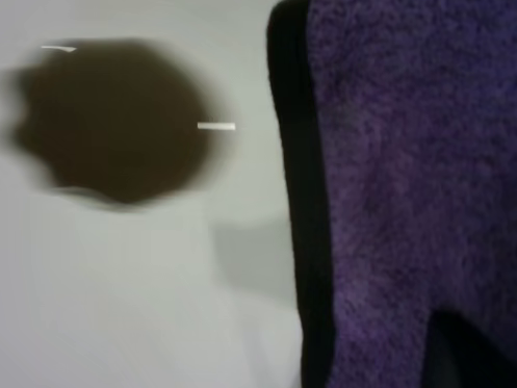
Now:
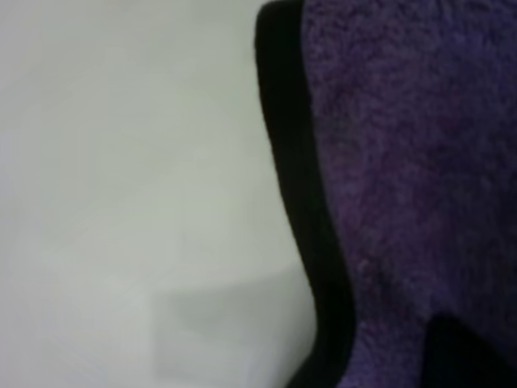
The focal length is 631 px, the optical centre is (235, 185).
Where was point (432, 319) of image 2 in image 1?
on the gripper
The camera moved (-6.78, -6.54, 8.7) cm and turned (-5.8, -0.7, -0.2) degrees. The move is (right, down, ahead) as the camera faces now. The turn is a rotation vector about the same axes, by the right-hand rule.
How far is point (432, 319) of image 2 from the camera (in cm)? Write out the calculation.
Same point in image 1: it moves with the camera, so can't triangulate
Depth by eye ≈ 11.8 cm
